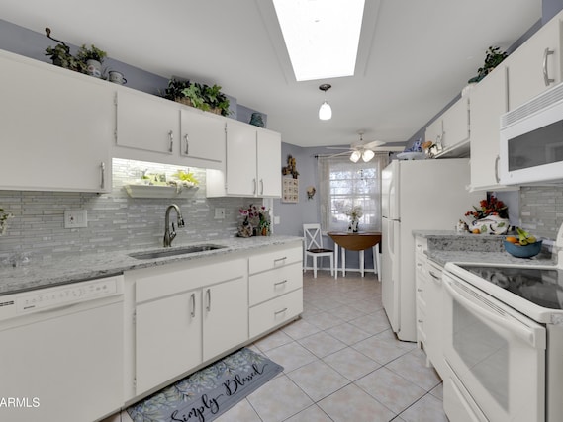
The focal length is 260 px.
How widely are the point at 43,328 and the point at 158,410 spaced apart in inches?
31.4

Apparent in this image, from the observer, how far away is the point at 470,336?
1.16 metres

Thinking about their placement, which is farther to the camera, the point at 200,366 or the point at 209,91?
the point at 209,91

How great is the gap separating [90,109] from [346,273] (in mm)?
4373

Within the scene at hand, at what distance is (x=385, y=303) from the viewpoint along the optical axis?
2.90m

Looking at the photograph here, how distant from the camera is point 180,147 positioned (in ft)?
7.03

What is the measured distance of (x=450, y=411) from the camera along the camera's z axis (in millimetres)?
1354

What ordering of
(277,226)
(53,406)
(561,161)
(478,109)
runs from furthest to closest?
(277,226) > (478,109) > (53,406) > (561,161)

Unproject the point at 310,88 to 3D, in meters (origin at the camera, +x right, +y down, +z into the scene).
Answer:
(0.29, -1.21, 2.56)

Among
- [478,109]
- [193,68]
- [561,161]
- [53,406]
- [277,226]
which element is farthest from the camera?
[277,226]

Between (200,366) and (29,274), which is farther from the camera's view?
(200,366)

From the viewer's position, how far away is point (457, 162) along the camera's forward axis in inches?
88.6

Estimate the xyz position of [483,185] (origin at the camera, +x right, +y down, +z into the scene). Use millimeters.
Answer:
(1347, -171, 1716)

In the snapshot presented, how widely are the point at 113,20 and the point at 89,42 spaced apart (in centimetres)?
34

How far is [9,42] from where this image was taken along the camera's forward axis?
5.30 ft

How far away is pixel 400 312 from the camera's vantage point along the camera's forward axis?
7.79ft

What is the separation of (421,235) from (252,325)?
157cm

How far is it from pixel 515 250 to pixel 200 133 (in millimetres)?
2384

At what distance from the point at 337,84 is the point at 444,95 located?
122 centimetres

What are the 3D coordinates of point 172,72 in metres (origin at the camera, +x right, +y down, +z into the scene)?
(-0.93, -1.18, 2.24)

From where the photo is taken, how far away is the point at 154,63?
210 centimetres

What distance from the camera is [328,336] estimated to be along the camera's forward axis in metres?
2.43

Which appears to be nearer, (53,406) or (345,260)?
(53,406)
